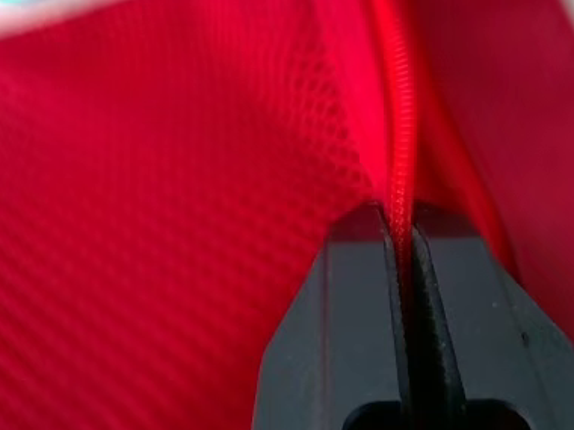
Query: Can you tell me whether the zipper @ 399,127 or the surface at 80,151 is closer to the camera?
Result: zipper @ 399,127
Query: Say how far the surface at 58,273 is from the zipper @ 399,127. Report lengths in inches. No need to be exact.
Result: 3
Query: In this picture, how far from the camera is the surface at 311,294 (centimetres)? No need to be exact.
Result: 7
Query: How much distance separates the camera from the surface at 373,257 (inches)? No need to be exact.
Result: 3
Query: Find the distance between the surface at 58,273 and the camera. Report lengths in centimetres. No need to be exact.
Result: 12
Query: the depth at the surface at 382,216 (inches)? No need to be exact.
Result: 3
